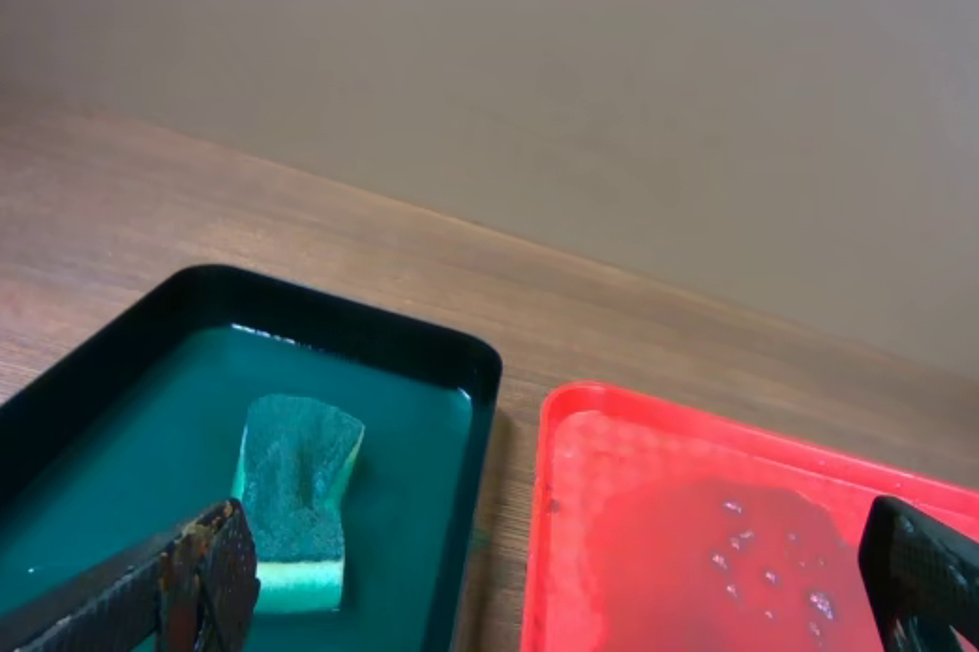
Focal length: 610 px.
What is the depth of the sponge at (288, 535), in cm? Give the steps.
Actual size: about 9.6 cm
Edges: (277, 614), (308, 397)
Apparent size = sqrt((308 - 277)^2 + (614 - 397)^2) = 219 px
Depth = focal length * actual size / apparent size = 610 * 9.6 / 219 = 26.7 cm
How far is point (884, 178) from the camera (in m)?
0.585
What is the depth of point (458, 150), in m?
0.574
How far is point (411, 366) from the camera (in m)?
0.375
